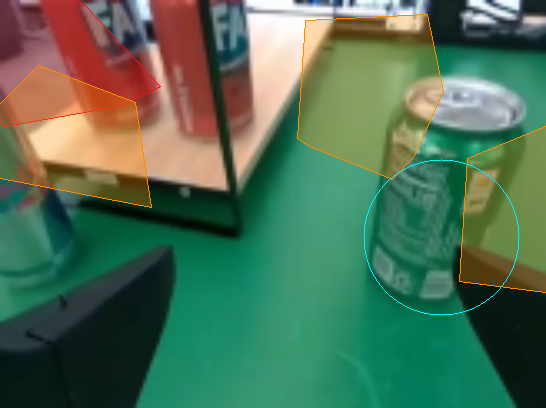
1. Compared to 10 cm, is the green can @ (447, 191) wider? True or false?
False.
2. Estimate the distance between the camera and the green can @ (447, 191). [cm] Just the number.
18.3
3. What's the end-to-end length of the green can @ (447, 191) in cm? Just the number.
12.9
